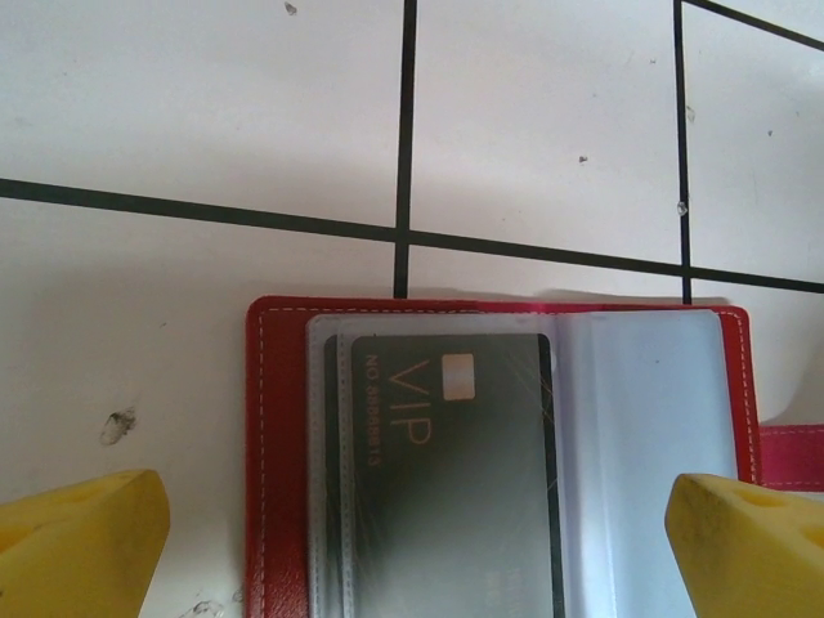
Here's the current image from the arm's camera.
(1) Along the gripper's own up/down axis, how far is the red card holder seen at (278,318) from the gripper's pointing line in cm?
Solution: up by 1.9
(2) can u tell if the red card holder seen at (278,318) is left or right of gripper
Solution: left
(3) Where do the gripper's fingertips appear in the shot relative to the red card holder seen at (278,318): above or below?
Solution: below
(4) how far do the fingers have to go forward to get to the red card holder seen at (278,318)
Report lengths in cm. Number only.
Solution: 3.6
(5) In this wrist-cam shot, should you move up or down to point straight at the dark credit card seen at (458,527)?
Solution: down
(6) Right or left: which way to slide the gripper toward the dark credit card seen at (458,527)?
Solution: right
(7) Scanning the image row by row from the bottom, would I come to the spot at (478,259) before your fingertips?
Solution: no
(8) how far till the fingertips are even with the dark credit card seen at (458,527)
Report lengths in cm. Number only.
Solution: 1.6
